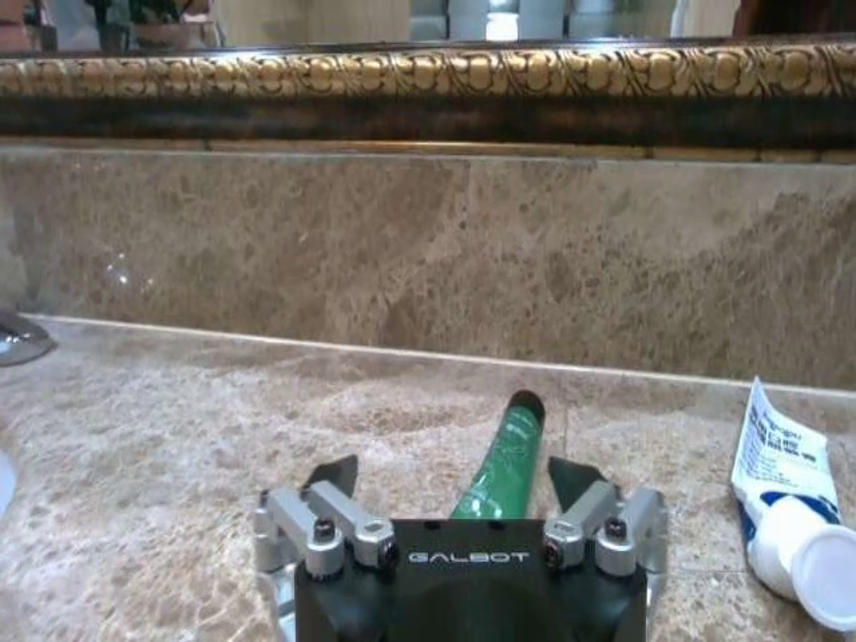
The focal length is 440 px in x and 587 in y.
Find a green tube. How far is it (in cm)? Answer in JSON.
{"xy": [506, 458], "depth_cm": 22.5}
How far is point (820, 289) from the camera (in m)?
0.309
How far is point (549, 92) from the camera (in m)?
0.299
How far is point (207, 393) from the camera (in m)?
0.318
